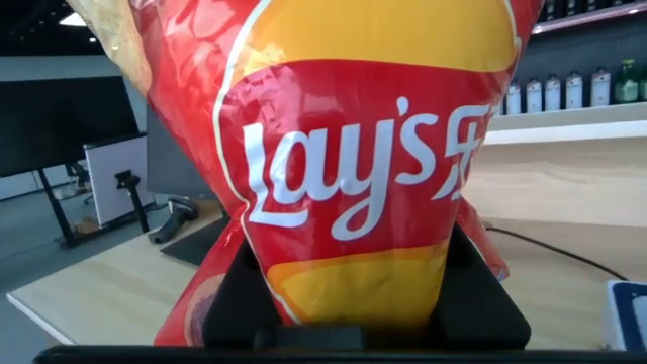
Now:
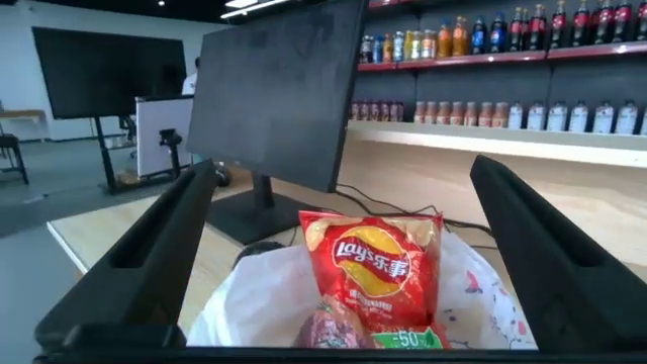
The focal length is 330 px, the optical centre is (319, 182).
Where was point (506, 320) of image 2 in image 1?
hidden
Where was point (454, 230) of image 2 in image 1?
hidden
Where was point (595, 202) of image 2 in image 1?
[533, 175]
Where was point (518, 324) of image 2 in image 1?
hidden
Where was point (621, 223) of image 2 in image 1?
[556, 189]
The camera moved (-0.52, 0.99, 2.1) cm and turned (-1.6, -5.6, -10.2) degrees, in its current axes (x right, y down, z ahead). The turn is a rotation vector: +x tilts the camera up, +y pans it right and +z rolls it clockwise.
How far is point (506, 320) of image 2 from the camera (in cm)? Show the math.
Same point in image 1: hidden, so can't triangulate
Depth by eye ≈ 27.1 cm
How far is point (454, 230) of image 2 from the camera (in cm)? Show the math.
Same point in image 1: hidden, so can't triangulate
Depth by eye ≈ 53.4 cm
